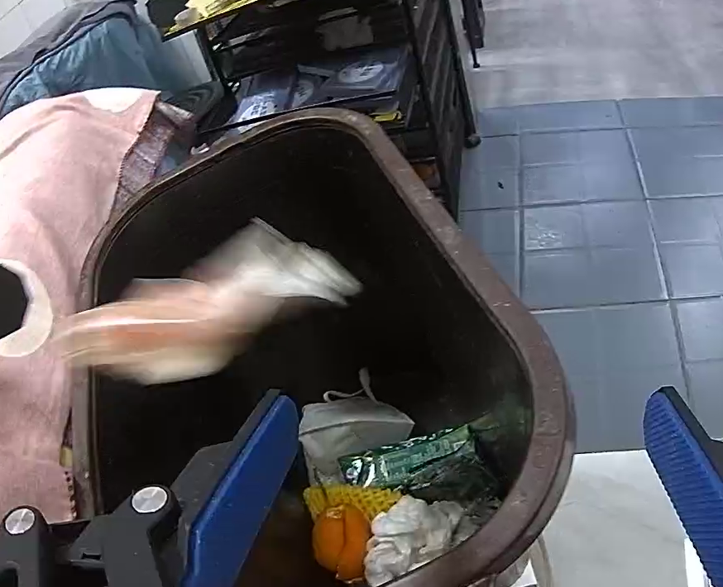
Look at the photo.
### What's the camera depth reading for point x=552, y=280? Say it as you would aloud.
ninety-seven centimetres

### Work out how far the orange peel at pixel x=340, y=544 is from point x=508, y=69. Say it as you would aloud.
one hundred eighty-nine centimetres

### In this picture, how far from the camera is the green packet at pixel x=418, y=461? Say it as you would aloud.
forty-one centimetres

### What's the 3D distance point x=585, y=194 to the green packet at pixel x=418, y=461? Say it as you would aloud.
ninety-one centimetres

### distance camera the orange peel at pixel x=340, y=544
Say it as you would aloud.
thirty-six centimetres

